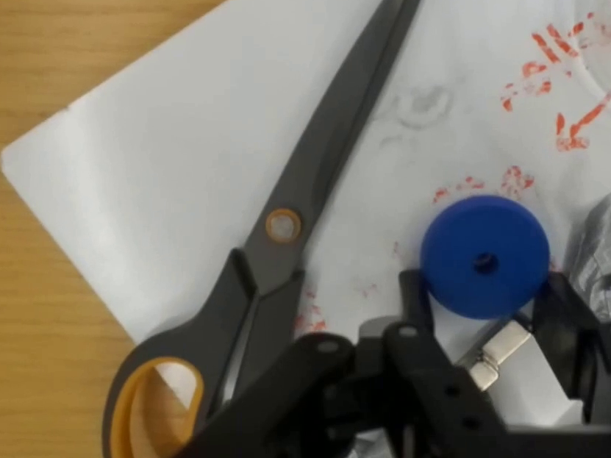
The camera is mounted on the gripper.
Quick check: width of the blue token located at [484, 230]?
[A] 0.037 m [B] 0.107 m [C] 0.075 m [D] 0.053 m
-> [A] 0.037 m
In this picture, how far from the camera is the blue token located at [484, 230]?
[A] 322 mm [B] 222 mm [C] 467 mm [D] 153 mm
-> [D] 153 mm
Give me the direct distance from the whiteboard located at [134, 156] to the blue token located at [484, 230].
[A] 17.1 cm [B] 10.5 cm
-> [B] 10.5 cm
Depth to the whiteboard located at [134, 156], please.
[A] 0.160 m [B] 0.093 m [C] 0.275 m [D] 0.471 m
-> [A] 0.160 m
